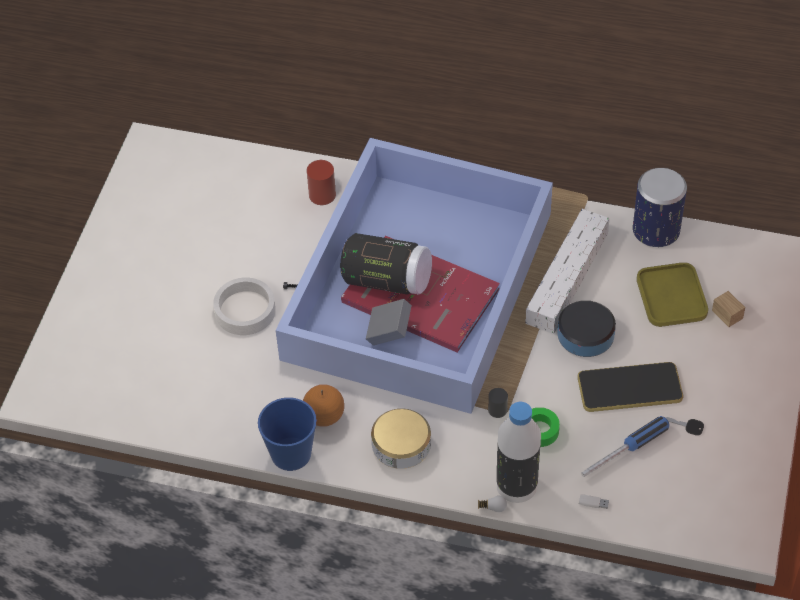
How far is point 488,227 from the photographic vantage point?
9.373 ft

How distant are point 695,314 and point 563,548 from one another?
35.36 inches

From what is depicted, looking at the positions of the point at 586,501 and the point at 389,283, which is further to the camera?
the point at 389,283

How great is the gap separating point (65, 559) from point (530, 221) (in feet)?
2.79

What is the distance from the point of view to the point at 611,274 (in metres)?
2.80

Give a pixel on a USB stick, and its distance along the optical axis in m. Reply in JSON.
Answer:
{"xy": [593, 501], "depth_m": 2.543}

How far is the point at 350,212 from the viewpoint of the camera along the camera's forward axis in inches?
111.41

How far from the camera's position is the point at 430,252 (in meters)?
2.75

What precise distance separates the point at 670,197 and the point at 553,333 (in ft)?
0.89

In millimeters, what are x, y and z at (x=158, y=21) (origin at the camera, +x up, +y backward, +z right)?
(675, -4424, -585)

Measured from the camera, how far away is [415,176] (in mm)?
2894

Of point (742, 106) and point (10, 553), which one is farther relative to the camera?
point (742, 106)

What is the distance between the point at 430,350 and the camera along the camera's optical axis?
2714 mm

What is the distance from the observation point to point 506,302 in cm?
269.1

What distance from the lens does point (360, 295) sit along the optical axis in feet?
9.06

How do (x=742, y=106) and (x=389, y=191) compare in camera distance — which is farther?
(x=742, y=106)

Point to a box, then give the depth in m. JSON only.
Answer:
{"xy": [567, 270], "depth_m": 2.756}

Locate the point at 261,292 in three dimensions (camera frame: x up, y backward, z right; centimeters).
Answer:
(1.1, -278.3, -21.1)

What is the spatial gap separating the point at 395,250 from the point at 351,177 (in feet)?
0.58
